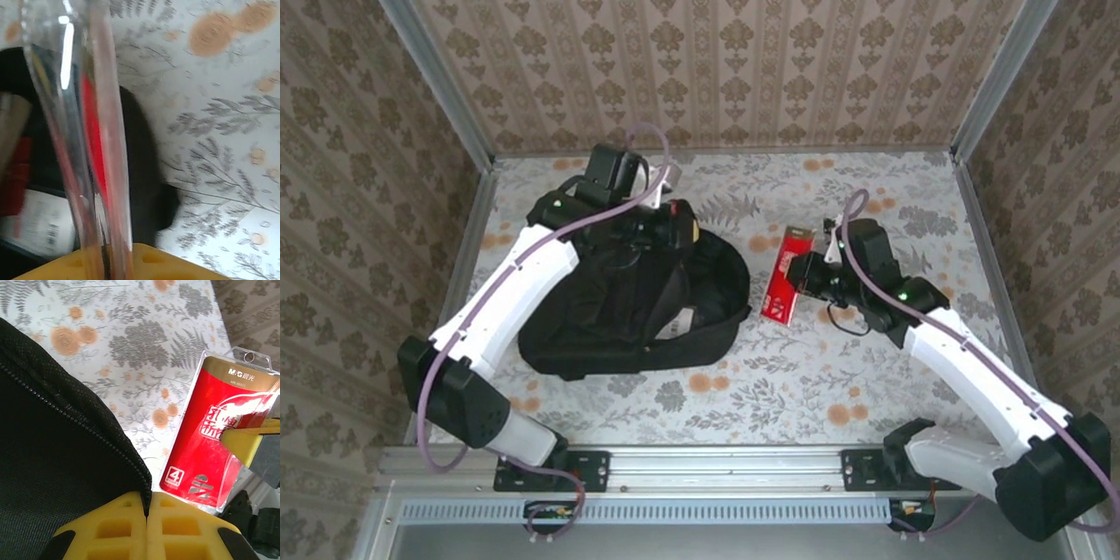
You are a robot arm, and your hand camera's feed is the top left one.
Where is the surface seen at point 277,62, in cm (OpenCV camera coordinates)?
(11.7, -6.6, 27.0)

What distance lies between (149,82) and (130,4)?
112 millimetres

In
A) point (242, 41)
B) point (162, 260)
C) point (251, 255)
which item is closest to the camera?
point (162, 260)

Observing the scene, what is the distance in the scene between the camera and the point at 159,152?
313 millimetres

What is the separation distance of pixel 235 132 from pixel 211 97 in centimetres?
4.1

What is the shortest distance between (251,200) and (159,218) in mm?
82

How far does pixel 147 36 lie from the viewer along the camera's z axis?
350 millimetres

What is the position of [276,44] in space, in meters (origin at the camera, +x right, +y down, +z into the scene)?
(0.117, -0.083, 0.274)

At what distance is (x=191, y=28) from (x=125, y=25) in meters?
0.089

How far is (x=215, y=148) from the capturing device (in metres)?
0.283

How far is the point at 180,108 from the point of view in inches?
12.22

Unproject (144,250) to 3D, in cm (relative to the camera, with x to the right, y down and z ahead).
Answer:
(0.1, 3.1, 8.4)

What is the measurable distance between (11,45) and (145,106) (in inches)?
12.19

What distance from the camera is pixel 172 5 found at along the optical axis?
340mm

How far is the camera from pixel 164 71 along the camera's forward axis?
32.8cm

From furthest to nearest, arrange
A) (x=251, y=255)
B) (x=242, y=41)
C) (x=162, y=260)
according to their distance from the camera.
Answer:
(x=242, y=41), (x=251, y=255), (x=162, y=260)

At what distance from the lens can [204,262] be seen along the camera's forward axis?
0.876ft

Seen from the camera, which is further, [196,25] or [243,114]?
[196,25]

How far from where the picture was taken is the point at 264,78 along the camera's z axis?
0.273 meters

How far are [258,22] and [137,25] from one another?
0.137 meters

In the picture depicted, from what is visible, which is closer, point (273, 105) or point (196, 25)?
point (273, 105)

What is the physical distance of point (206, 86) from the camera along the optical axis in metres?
0.300

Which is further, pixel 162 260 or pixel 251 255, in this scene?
pixel 251 255
